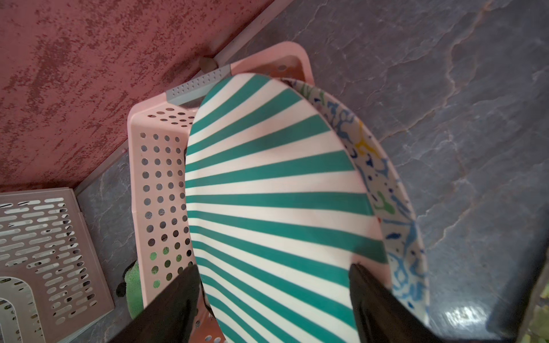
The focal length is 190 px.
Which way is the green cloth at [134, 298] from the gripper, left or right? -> Left
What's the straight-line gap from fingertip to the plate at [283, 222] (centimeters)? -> 3.7 centimeters
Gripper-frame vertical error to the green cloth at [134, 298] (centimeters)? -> Down by 20.1 centimeters
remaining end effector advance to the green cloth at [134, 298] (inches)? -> 4.3 inches
